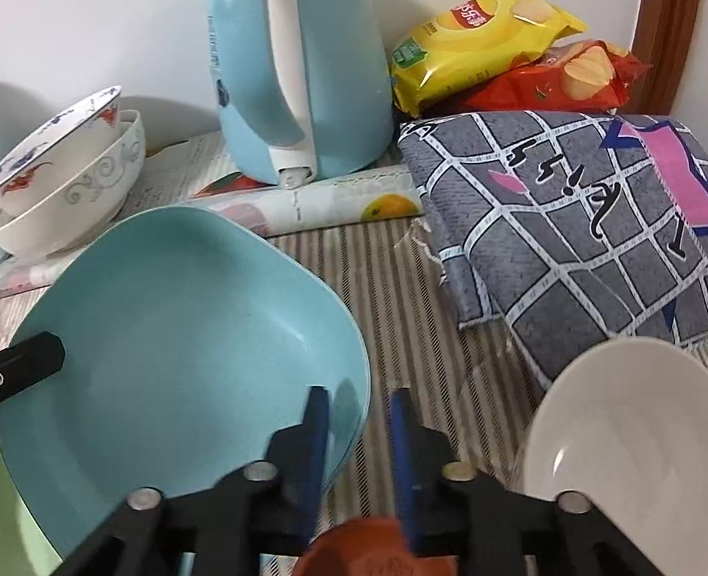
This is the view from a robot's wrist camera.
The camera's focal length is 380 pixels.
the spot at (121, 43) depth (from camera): 11.3 inches.
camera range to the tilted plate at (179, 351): 6.2 inches.
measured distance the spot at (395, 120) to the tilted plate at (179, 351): 9.8 inches.
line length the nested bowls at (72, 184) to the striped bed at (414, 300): 10.6 inches.
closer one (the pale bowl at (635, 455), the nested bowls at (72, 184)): The pale bowl.
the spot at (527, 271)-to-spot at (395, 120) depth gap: 5.3 inches.
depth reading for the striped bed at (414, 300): 9.0 inches.
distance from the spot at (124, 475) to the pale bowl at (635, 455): 9.8 inches.
